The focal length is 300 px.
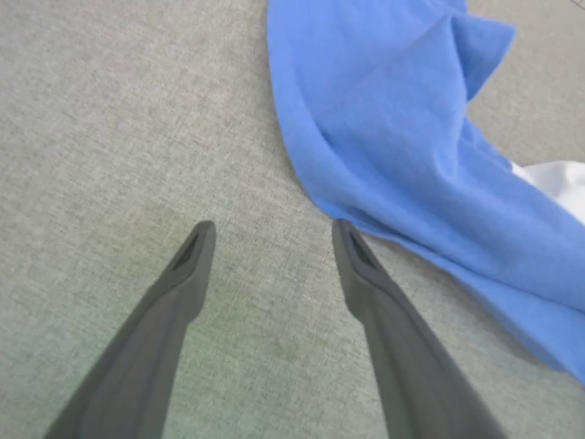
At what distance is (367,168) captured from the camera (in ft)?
0.488

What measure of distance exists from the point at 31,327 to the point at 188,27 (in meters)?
0.168

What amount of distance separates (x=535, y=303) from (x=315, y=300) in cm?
10.7

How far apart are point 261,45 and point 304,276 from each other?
5.21 inches

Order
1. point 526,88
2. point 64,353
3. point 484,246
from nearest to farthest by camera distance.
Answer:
1. point 64,353
2. point 484,246
3. point 526,88

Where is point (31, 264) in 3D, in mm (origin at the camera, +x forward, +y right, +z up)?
(116, -111, -20)

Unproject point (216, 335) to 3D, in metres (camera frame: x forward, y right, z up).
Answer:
(0.129, -0.033, -0.050)

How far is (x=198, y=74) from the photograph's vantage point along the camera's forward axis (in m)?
0.155

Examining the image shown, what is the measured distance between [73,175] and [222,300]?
9.0cm

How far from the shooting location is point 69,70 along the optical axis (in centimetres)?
13.9

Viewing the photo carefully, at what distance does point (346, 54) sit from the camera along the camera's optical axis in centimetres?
16.8

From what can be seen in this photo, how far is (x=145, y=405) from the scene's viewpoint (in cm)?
5.9

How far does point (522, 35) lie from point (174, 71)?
0.248m

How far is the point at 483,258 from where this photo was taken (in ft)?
0.484

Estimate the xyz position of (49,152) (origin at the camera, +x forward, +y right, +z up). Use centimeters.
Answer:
(12.8, -11.4, 3.1)

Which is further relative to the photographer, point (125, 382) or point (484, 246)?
point (484, 246)

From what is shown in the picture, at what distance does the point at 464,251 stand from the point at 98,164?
17.6cm

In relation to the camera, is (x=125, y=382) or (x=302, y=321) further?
(x=302, y=321)

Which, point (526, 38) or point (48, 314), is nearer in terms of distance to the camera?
point (48, 314)

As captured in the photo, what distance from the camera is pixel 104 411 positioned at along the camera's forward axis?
5.4 cm

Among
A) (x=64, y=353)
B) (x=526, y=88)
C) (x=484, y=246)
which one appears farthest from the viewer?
(x=526, y=88)

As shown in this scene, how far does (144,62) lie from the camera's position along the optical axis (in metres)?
0.149

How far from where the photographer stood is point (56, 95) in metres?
0.134
